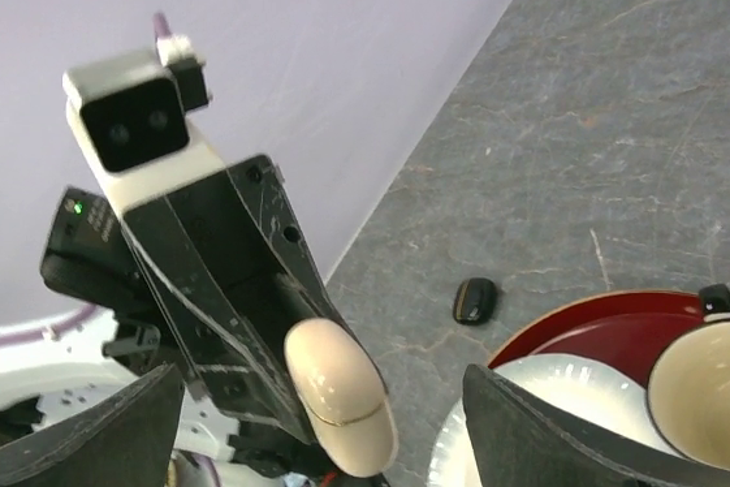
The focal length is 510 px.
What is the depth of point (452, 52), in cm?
79.6
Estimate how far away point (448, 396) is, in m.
0.538
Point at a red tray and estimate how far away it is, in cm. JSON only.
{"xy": [586, 323], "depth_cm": 44.3}
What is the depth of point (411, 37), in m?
0.761
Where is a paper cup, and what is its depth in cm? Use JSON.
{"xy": [696, 395], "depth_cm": 32.6}
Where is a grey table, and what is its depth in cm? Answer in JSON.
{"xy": [618, 147], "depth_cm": 49.3}
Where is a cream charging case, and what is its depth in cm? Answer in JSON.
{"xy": [342, 401], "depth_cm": 14.4}
